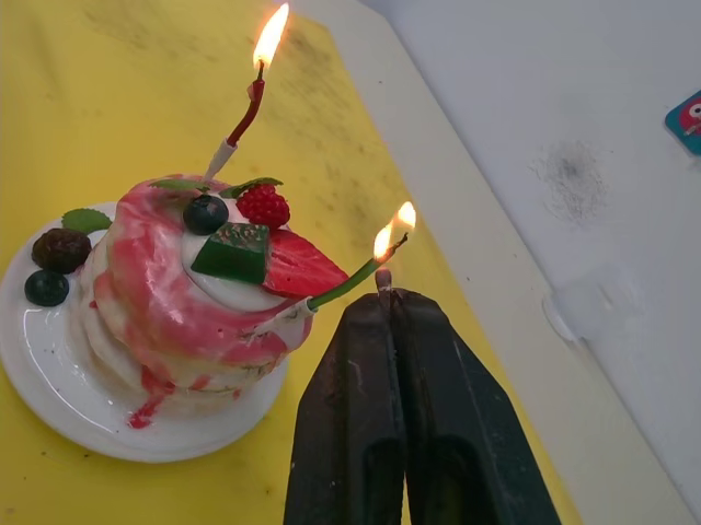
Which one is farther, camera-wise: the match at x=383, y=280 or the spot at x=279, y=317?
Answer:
the spot at x=279, y=317
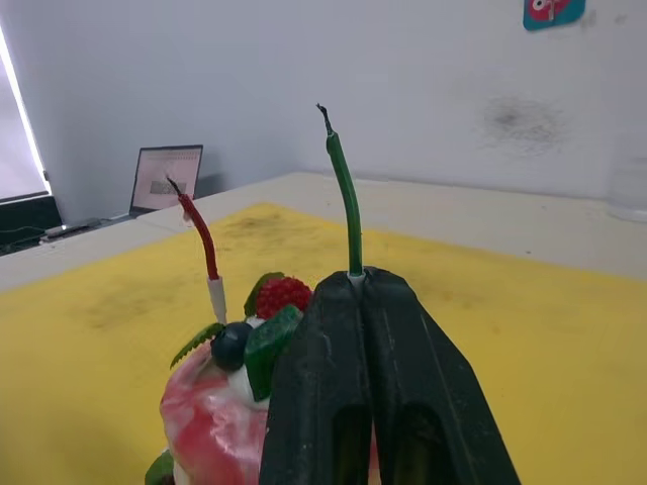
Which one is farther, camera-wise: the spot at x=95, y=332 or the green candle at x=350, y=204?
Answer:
the spot at x=95, y=332
